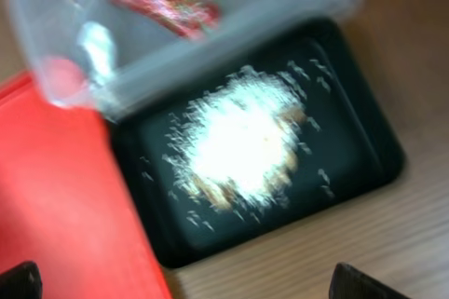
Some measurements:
<question>In a selfie-style mirrored version of this photo, is the red tray @ (32, 200) on the right side? Return JSON.</question>
<answer>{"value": "yes"}</answer>
<question>In a top-bottom mirrored copy of this photo, which side shows the black tray @ (357, 155), right or left? Return JSON.</question>
<answer>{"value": "right"}</answer>
<question>If the camera were level and pointing due south, would the red tray @ (32, 200) be toward the east or west? Return JSON.</question>
<answer>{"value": "east"}</answer>
